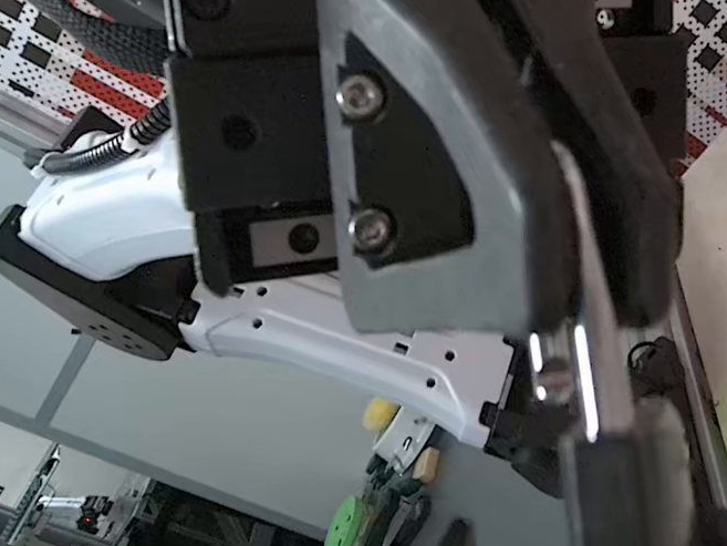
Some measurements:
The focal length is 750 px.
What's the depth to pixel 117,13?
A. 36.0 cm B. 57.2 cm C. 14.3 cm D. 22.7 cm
D. 22.7 cm
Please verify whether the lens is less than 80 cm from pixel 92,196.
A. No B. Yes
B. Yes
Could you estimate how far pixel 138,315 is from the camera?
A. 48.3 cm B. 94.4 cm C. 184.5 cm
A. 48.3 cm
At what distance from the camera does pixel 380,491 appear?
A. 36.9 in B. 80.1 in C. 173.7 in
A. 36.9 in
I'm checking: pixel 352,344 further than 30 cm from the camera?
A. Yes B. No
A. Yes
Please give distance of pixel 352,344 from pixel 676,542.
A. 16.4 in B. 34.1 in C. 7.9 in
A. 16.4 in
